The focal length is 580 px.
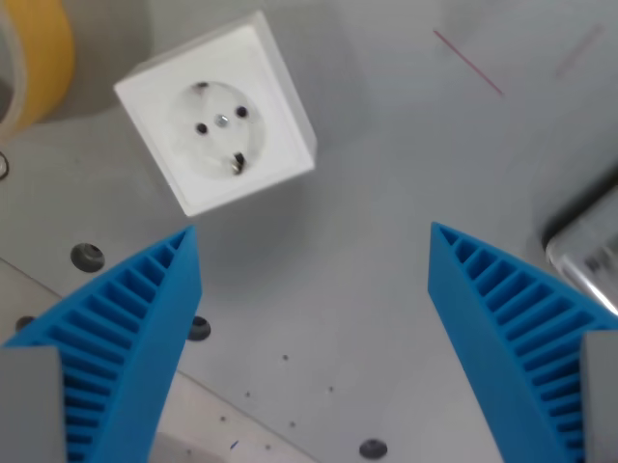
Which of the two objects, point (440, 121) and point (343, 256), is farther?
point (343, 256)

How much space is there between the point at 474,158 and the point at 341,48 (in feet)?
0.280

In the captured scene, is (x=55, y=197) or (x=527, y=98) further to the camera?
(x=55, y=197)

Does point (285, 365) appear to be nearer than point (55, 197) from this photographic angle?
No

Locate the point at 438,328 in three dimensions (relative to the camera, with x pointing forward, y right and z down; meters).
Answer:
(0.335, 0.073, 0.052)

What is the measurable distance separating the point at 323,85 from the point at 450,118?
63 millimetres

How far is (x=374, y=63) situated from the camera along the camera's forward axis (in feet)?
0.893

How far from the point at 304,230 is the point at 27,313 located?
165 millimetres

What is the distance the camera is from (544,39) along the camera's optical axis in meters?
0.267

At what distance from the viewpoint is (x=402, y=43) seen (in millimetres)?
269

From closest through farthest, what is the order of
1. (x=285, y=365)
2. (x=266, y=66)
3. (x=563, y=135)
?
(x=266, y=66) < (x=563, y=135) < (x=285, y=365)

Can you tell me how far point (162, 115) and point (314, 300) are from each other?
0.140 meters

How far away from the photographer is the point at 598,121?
11.15 inches

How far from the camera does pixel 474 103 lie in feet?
0.919

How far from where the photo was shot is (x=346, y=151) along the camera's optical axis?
0.953 feet

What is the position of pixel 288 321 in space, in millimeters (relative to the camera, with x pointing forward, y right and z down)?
(334, -14, 48)

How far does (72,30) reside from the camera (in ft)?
0.875

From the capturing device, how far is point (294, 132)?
23.9cm

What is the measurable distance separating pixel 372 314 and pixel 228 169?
13.1 centimetres

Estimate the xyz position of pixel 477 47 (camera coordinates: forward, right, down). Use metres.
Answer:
(0.269, 0.076, -0.087)

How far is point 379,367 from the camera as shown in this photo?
1.140 ft

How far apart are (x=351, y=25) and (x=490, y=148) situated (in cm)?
9.0

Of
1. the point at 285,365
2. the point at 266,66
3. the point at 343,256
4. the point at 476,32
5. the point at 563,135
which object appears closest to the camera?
the point at 266,66
